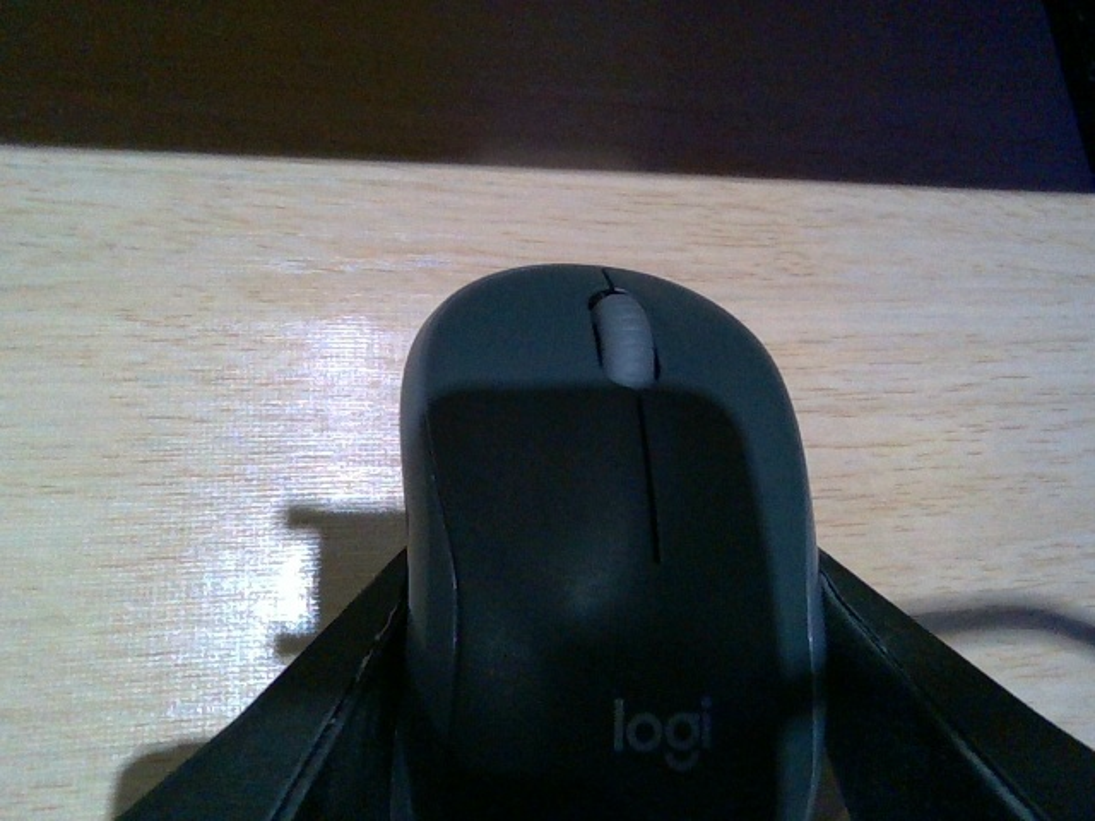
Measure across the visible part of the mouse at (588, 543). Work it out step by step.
True size ≈ 5.1 cm
Edges: (407, 540), (815, 548)
Size in the image = √((815 - 407)² + (548 - 540)²) = 408 px
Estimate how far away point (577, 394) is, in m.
0.086
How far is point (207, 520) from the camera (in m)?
0.103
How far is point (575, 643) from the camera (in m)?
0.075
